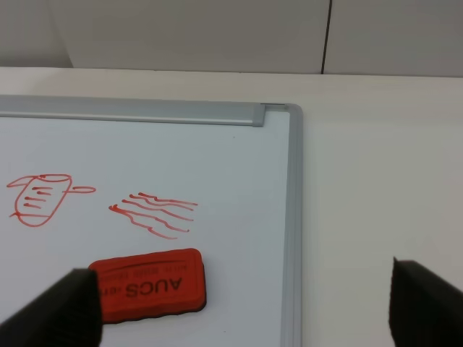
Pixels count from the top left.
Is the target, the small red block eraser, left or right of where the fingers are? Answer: left
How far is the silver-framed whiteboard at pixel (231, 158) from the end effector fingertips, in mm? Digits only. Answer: 418
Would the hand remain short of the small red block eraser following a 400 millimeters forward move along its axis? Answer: no
